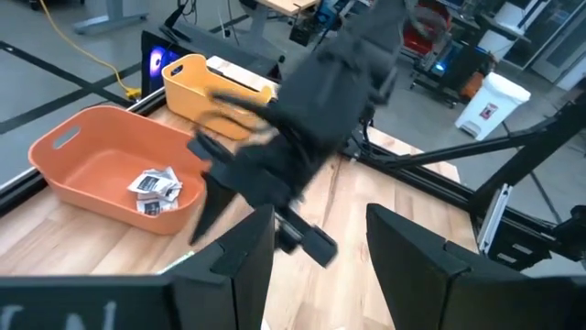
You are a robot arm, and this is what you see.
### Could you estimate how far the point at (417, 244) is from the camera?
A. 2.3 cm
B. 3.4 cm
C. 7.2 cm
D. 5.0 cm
C

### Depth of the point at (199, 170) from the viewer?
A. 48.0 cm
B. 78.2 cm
A

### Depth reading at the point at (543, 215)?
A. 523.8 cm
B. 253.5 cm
B

